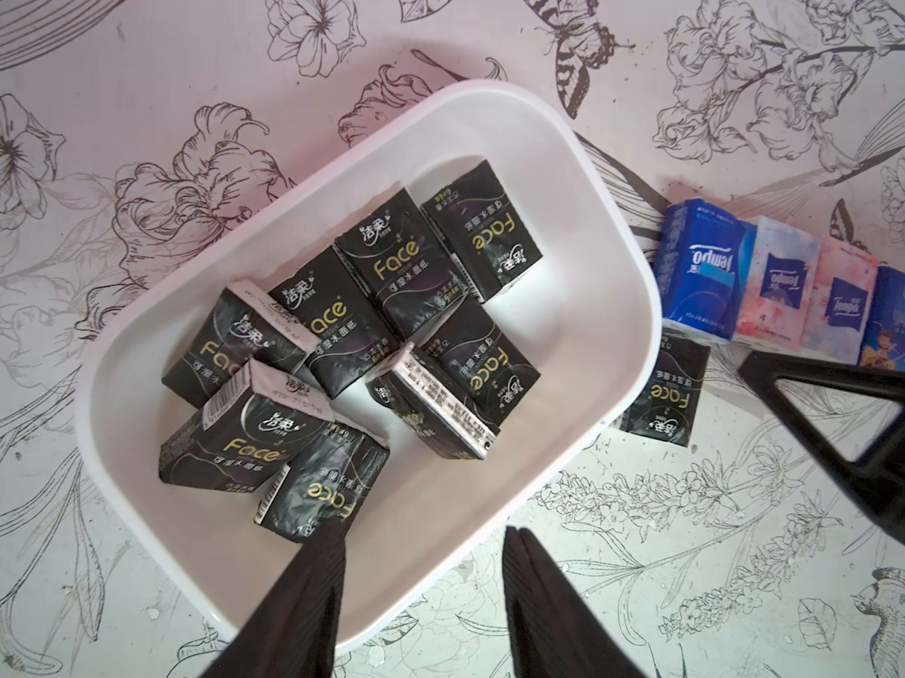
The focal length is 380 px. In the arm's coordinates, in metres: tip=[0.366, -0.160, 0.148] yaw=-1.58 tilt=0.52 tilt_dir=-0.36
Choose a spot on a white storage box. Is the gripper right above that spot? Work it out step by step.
White storage box: at (632, 276)
Spot straight below the gripper: (383, 431)
Offset right in the image ≈ 0.117 m
Offset up in the image ≈ 0.078 m
Image right, in the arm's axes = (cos(yaw), sin(yaw)) = (cos(-1.58), sin(-1.58)) = (-0.009, -1.000)
Image up, in the arm's axes = (-sin(yaw), cos(yaw)) = (1.000, -0.009)
Move = offset right × image right + offset up × image up = 0.117 × (-0.009, -1.000) + 0.078 × (1.000, -0.009) = (0.077, -0.118) m
New position = tip + move = (0.366, -0.160) + (0.077, -0.118) = (0.443, -0.278) m
Distance to move = √(0.077² + (-0.118)²) = 0.141 m
Lined up (within 0.02 m)? 0.141 ≥ 0.02, so no
